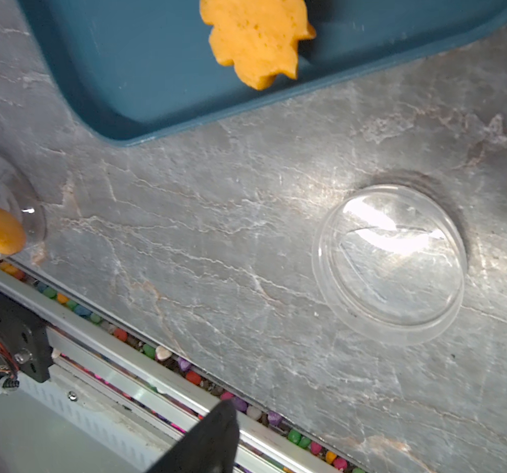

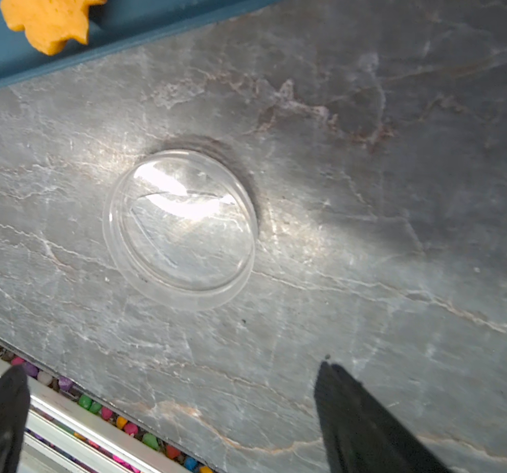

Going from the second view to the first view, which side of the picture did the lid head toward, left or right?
right

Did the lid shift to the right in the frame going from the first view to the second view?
no

